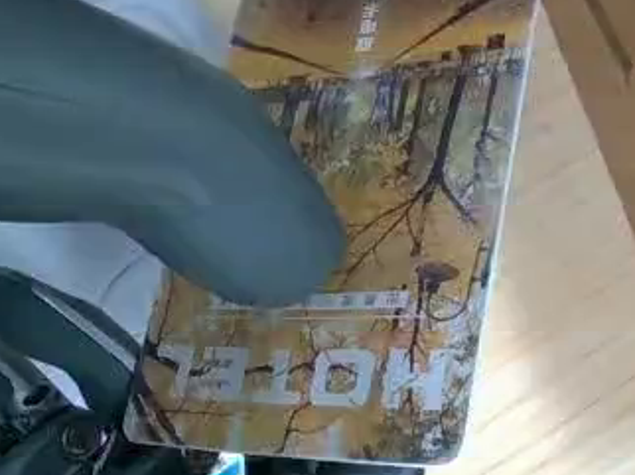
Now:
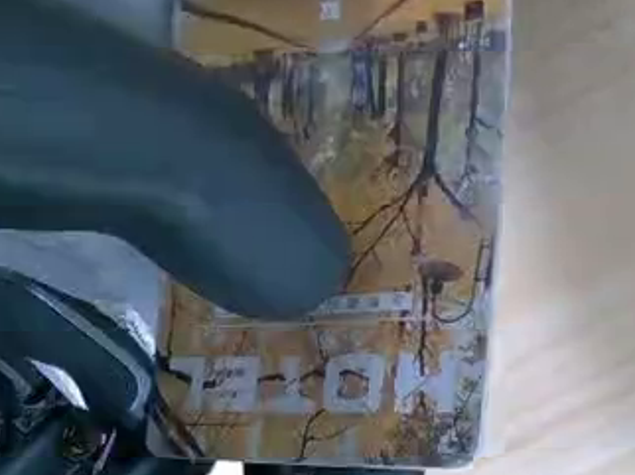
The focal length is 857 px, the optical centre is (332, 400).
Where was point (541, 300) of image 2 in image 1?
[513, 357]
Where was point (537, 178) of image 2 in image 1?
[505, 251]
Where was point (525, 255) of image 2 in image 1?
[499, 318]
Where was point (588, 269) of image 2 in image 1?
[551, 327]
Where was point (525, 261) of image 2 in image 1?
[499, 323]
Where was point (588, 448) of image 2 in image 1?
out of view
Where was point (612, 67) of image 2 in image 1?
[559, 158]
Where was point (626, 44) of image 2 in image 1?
[569, 139]
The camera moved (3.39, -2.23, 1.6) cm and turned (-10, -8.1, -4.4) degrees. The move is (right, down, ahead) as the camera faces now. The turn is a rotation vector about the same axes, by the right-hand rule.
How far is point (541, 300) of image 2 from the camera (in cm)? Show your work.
In image 1: (513, 357)
Lens distortion: small
Corrected for the turn = (513, 357) rotated by (10, 8.1, 4.4) degrees = (660, 219)
Disparity in x = 660 - 541 = 119 px
Pixels from centre = 660 - 332 = 328 px
Depth = (focal length × move right - pixels from centre × move ahead) / disparity = (857 × 3.39 - 328 × 1.6) / 119 = (2905.23 - 524.8) / 119 = 2380.43 / 119 = 20.0 cm
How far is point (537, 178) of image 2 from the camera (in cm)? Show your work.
In image 1: (505, 251)
Lens distortion: small
Corrected for the turn = (505, 251) rotated by (10, 8.1, 4.4) degrees = (666, 101)
Disparity in x = 666 - 537 = 129 px
Pixels from centre = 666 - 332 = 334 px
Depth = (focal length × move right - pixels from centre × move ahead) / disparity = (857 × 3.39 - 334 × 1.6) / 129 = (2905.23 - 534.4) / 129 = 2370.83 / 129 = 18.4 cm
